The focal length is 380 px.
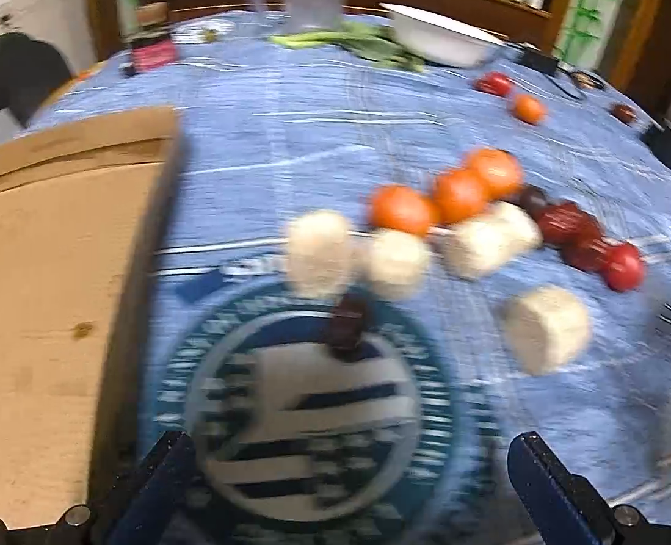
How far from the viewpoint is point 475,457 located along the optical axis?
0.388 ft

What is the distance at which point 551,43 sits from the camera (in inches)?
30.53

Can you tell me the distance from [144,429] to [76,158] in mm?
208

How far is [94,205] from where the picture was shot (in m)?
0.195

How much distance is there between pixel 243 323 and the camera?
152mm

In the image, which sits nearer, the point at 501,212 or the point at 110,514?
the point at 110,514

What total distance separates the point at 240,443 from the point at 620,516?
0.119 metres

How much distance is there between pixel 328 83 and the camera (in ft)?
0.982

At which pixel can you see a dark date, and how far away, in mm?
[348,322], 139 mm

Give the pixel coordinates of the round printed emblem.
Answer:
(309,401)

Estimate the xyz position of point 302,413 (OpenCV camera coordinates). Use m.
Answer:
(-0.012, 0.051, 0.129)

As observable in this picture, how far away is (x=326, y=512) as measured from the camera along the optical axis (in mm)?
105

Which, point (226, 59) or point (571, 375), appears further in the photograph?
point (226, 59)

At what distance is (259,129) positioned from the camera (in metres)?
0.238

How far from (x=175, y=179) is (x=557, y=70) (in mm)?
596

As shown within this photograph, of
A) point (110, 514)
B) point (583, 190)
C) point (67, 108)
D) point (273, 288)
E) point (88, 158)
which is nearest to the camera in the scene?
point (110, 514)

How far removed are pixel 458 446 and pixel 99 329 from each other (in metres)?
0.158

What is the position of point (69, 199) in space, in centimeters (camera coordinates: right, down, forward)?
(-17.3, -5.4, 19.8)

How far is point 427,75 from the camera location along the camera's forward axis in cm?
32.0

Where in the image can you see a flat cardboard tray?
(5, 304)
